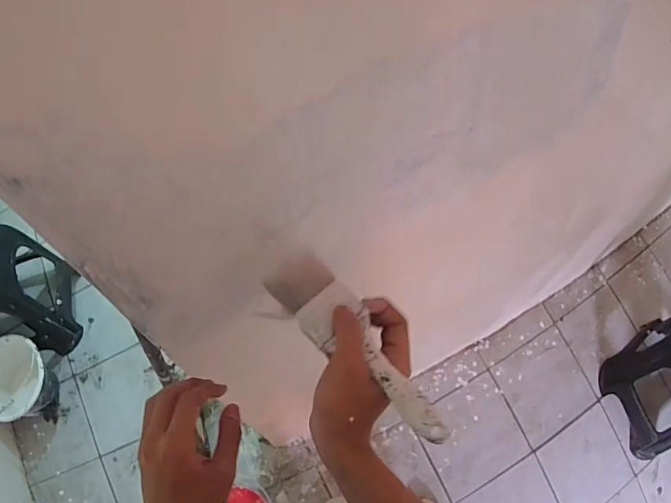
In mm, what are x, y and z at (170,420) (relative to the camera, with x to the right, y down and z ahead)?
(-122, 129, 337)

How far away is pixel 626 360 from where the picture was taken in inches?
52.22

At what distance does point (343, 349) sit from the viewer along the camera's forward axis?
1.197 feet

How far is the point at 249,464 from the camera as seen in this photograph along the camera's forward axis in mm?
1294

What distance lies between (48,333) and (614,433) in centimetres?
193.3

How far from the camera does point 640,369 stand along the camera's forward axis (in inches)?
52.01

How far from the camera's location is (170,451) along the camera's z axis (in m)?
0.314

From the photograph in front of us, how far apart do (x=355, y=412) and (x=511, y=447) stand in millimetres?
1216

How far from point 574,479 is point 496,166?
4.101 feet

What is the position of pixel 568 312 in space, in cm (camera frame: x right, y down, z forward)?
(84.0, 19.0, 156.5)

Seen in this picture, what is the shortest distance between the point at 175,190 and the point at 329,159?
0.120 metres

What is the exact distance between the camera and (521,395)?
4.677 feet

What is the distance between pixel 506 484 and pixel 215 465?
1.261 metres

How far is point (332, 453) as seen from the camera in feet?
1.165

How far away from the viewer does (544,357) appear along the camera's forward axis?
4.884 feet

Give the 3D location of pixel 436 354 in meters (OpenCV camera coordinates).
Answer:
(0.314, 0.301, 1.425)

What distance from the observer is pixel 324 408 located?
357 millimetres
